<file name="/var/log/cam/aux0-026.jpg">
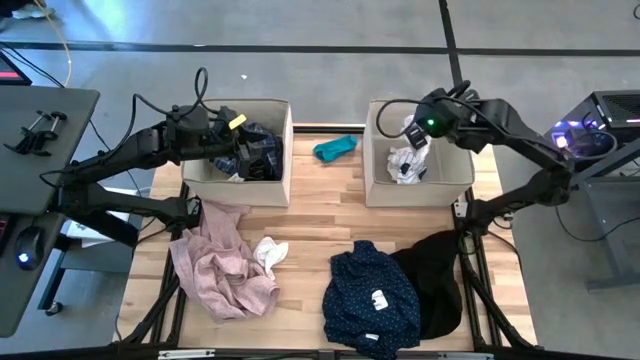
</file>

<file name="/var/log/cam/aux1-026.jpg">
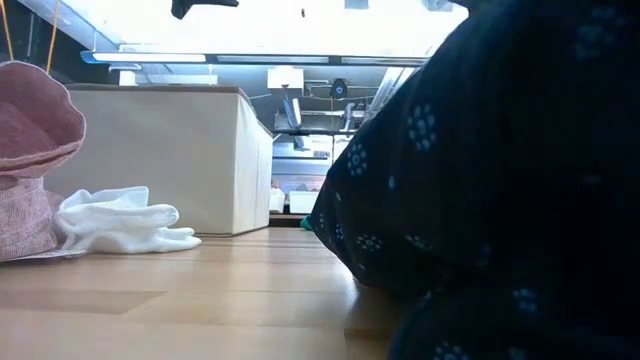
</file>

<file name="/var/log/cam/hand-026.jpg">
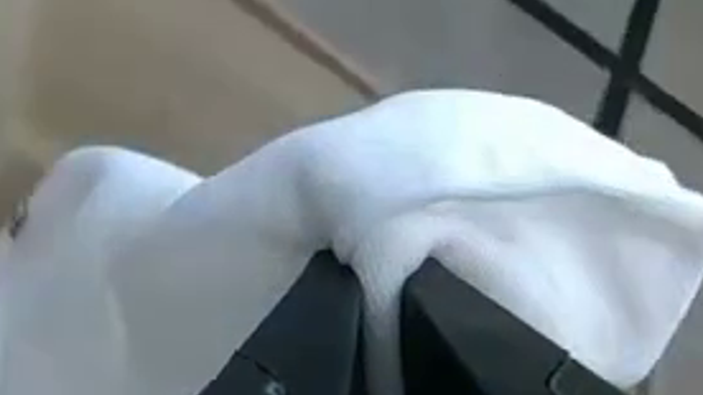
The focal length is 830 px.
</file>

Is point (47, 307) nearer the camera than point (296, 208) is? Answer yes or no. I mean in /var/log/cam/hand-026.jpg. No.
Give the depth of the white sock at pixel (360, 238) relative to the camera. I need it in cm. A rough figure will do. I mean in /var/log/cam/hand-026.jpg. 10 centimeters.
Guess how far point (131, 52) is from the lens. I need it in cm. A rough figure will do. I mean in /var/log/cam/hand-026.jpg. 35 centimeters.
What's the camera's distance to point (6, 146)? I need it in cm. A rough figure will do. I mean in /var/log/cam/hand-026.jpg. 44 centimeters.
